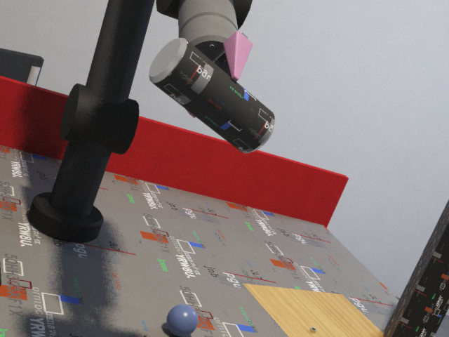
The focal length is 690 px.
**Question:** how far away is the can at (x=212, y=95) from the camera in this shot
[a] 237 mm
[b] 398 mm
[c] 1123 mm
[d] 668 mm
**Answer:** d

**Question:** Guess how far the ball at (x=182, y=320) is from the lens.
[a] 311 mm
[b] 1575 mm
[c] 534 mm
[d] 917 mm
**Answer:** d

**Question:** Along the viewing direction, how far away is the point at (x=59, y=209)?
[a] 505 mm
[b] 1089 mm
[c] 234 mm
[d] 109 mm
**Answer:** b

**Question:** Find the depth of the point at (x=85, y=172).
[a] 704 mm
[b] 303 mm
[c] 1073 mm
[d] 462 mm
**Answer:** c

